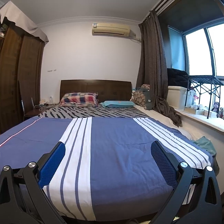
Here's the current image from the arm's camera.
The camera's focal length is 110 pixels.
For the surface at (21, 69) versus the surface at (78, 67), closer to the camera is the surface at (21, 69).
The range offset of the surface at (74, 64) beyond the surface at (74, 129) is 3.9 ft.
The real-world distance between the surface at (98, 115) and the surface at (74, 64) is approximately 4.7 ft.
The camera sees the surface at (169, 55) at a depth of 5.2 ft.
The surface at (98, 115) lies at roughly 4.1 ft from the camera.
The surface at (16, 130) sits 1.9 ft from the camera.
The distance of the surface at (169, 55) from the surface at (21, 69) is about 8.8 ft.
